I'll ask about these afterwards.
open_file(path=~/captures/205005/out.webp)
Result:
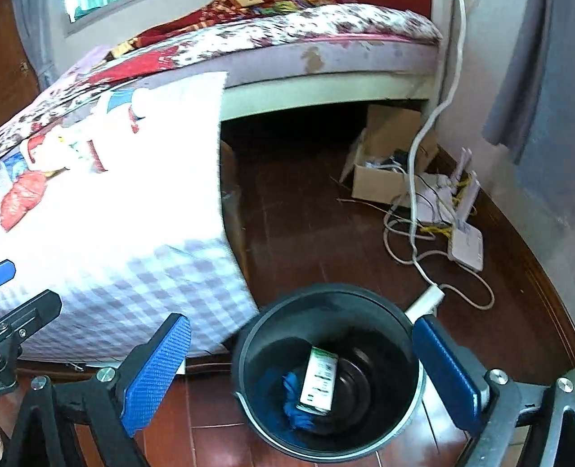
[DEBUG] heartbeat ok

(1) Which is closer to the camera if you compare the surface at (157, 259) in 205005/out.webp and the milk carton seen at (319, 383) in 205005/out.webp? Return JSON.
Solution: {"estimate": "surface at (157, 259) in 205005/out.webp"}
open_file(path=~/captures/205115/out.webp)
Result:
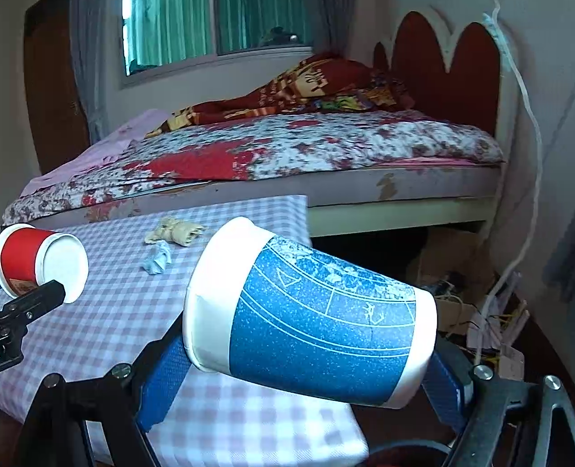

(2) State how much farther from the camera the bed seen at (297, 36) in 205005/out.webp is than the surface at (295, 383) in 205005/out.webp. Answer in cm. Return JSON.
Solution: {"estimate_cm": 12.6}
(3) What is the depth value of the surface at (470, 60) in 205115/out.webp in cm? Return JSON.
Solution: {"estimate_cm": 69.3}
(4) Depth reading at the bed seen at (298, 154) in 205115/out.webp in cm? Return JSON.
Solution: {"estimate_cm": 67.6}
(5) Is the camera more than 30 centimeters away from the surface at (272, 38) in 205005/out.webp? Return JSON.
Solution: {"estimate": true}
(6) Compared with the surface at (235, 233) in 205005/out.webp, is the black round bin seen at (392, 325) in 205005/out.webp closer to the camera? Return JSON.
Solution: {"estimate": true}
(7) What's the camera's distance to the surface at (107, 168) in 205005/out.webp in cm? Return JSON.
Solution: {"estimate_cm": 28.6}
